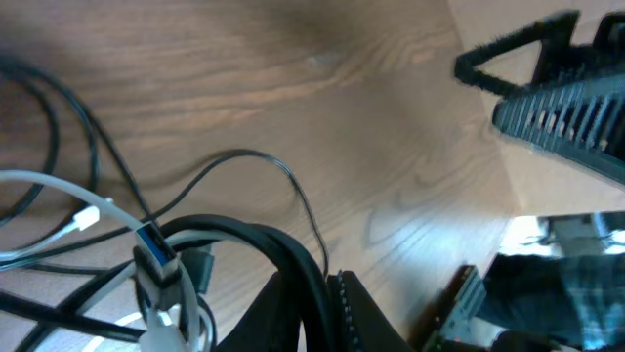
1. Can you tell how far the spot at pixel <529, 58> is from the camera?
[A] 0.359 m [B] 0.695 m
B
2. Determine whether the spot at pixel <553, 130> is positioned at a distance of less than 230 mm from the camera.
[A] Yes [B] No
A
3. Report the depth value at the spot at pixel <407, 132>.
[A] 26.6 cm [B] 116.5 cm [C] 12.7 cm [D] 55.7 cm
D
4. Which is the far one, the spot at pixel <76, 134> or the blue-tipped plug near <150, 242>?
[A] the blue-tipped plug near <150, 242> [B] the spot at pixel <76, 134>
B
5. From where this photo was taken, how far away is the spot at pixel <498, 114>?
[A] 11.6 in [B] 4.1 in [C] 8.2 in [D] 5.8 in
D
